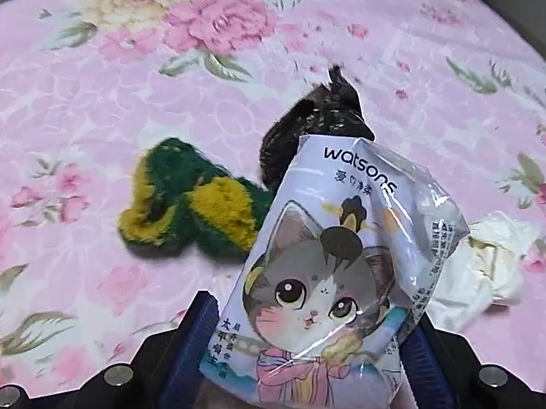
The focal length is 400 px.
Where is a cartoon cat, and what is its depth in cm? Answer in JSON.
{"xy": [315, 294], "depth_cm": 9.4}
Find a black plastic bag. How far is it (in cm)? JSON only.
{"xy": [329, 109], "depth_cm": 14.6}
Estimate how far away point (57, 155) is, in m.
0.17
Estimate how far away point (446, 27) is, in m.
0.31
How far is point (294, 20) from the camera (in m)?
0.27
